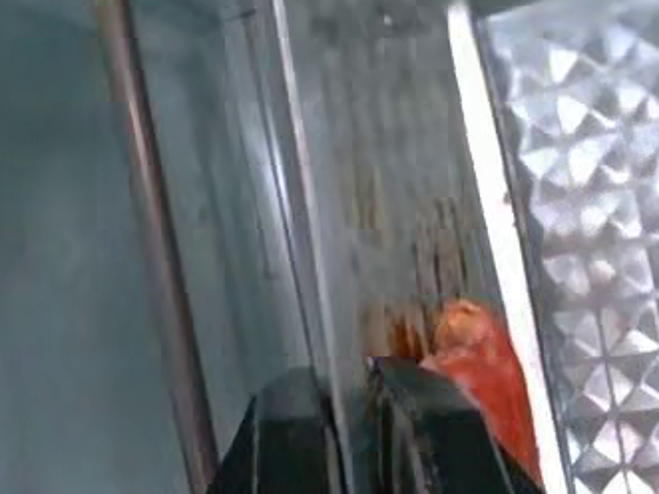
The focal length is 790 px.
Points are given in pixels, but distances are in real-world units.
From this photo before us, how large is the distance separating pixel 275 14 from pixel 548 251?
0.463 ft

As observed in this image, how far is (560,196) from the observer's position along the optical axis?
0.715ft

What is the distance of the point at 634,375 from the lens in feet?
0.694

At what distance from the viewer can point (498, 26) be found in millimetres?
224

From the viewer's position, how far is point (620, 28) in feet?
0.711

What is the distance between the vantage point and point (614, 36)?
21.7 cm

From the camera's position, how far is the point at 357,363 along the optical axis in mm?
92

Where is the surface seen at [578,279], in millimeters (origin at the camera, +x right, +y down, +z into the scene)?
(67, 9, 217)

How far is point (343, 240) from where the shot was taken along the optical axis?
0.100m

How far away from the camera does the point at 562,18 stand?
0.220 meters

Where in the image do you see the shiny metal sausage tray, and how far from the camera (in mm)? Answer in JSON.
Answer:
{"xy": [648, 287], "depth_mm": 214}

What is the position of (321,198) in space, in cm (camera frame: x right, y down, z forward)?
(-0.1, -0.6, 9.7)

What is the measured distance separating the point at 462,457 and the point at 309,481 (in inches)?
0.55

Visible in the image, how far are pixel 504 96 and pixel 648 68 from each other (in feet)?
0.119

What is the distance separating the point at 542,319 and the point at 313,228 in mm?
138
